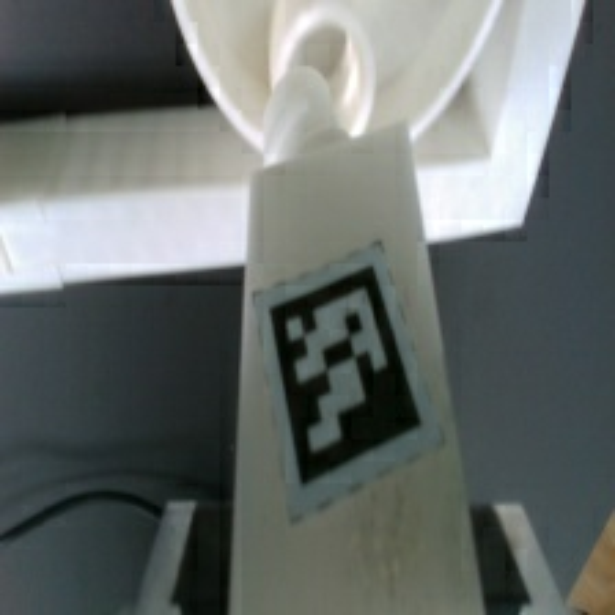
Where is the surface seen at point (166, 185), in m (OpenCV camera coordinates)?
(-0.048, -0.022, 0.144)

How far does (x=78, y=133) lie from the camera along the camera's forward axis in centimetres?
15.6

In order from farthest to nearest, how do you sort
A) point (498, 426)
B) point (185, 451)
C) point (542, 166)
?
1. point (498, 426)
2. point (185, 451)
3. point (542, 166)

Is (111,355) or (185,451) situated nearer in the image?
(111,355)

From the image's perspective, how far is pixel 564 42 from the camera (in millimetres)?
138

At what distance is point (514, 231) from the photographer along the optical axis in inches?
8.38

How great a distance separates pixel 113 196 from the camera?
0.467ft

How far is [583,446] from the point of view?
11.82 inches

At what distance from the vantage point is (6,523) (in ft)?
0.841

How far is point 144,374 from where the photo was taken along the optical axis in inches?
8.71

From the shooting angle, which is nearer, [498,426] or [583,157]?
[583,157]

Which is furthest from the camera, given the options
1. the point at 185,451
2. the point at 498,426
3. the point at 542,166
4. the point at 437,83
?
the point at 498,426

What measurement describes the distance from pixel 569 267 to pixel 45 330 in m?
0.260

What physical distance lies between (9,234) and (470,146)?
158 mm

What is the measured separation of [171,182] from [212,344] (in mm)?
81

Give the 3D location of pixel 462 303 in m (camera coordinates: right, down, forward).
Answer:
(0.079, 0.000, 0.228)

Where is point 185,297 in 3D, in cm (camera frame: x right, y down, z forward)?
(-6.0, -0.1, 20.4)

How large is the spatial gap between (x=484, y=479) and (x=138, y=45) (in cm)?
26.2

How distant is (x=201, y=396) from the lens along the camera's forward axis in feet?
0.763

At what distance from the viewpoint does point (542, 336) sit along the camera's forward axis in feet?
0.812

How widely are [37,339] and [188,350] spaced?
6.8cm

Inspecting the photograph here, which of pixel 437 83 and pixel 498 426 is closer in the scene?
pixel 437 83

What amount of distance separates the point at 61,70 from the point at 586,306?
0.260 metres
